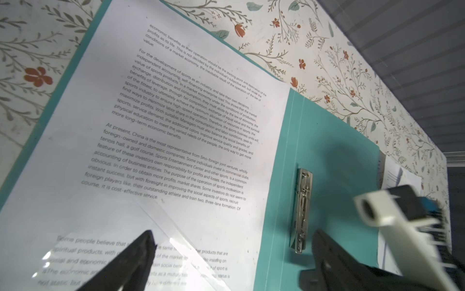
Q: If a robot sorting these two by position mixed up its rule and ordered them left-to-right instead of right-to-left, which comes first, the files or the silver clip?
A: The files
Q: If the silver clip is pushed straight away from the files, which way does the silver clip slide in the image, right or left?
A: Right
